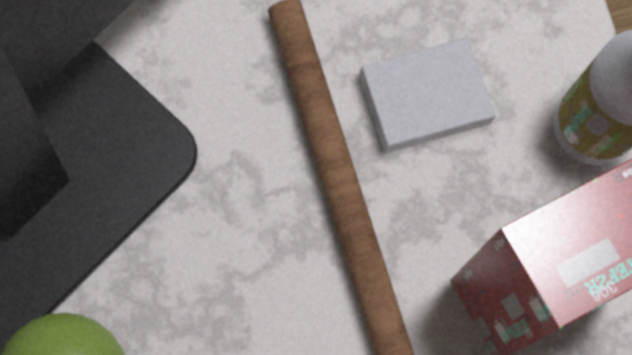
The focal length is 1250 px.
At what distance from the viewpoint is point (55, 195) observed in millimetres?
843

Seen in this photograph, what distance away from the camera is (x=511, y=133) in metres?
0.884

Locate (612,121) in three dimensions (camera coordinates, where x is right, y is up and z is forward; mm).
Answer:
(187, 35, 795)

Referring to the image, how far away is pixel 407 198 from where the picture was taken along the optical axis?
2.847 feet

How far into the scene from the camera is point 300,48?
0.863m

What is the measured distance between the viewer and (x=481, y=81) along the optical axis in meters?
0.871

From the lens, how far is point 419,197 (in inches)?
34.19

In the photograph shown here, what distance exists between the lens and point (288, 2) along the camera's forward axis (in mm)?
871

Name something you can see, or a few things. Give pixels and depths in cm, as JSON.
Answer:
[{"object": "box", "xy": [426, 95], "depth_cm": 86.6}, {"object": "bottle", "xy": [625, 93], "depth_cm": 76.7}]

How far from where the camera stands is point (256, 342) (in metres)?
0.836

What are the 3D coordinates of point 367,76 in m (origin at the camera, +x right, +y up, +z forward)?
(0.035, 0.070, 0.867)
